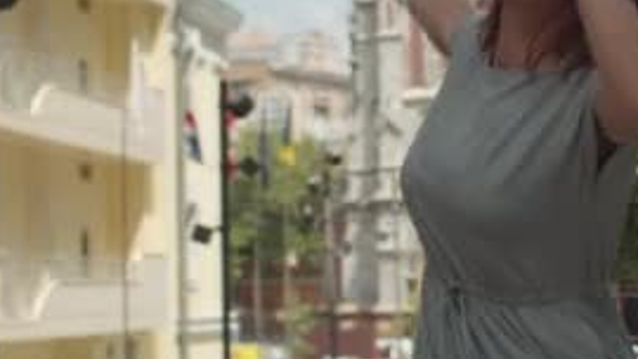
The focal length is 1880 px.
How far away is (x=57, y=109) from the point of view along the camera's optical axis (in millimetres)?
25866

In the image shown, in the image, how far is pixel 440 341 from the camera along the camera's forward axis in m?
3.46

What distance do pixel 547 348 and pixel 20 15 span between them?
2397 cm

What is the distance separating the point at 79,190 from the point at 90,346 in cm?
248

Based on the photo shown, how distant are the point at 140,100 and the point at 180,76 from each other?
3016 millimetres

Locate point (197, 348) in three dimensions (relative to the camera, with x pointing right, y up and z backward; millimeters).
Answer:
(-2222, -3097, -35072)

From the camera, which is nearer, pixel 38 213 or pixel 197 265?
pixel 38 213

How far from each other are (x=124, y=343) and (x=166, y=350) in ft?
8.64

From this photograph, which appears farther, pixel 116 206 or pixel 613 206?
pixel 116 206

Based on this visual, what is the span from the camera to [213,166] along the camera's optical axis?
124 feet

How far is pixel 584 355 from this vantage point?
3336 millimetres

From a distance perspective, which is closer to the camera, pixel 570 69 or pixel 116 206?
pixel 570 69

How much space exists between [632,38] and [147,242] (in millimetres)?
28539

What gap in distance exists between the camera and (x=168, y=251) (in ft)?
105

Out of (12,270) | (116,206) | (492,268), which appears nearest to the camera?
(492,268)

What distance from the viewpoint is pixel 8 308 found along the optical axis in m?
24.9

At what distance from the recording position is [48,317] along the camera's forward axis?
25.8m

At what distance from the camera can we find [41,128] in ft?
82.4

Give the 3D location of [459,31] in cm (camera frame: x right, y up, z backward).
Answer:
(28, 30, -379)

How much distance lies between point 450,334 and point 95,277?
25278mm

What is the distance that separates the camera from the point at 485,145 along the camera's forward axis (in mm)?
3355

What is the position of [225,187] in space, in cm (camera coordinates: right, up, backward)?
(-112, -10, -2288)

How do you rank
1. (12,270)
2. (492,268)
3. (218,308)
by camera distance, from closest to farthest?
1. (492,268)
2. (12,270)
3. (218,308)
